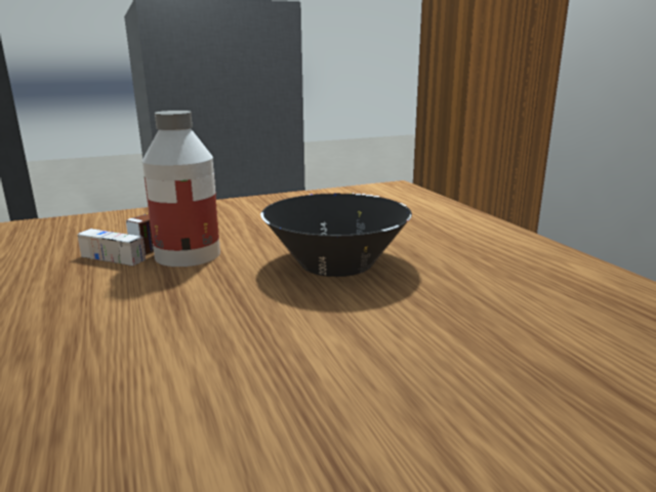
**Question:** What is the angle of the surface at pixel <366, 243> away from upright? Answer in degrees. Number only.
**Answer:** 34

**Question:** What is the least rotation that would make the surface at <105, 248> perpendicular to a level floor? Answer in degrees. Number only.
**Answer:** 0

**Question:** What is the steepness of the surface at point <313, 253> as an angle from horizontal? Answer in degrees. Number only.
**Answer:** 55

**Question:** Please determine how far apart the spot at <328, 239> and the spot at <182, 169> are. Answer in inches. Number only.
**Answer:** 5.5

